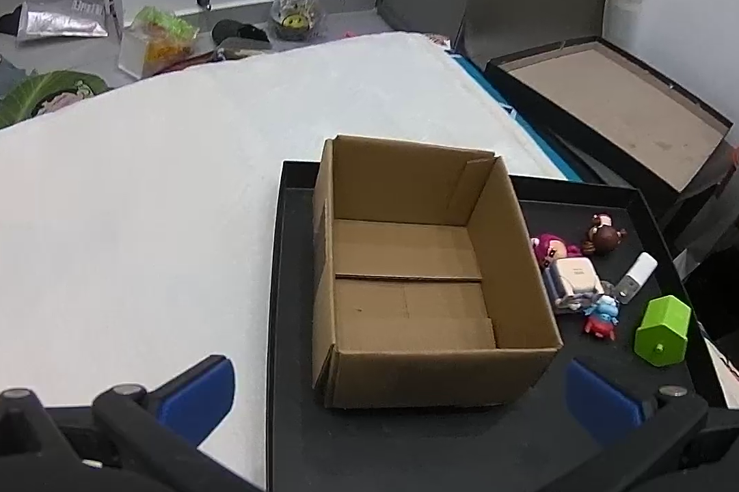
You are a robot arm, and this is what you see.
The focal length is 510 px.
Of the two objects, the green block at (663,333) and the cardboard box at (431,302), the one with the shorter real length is the green block.
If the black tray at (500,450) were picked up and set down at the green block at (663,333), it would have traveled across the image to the right.
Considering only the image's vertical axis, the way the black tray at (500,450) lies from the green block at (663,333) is down.
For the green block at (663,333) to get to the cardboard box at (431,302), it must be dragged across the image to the left.
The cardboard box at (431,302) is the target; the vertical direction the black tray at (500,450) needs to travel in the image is up.
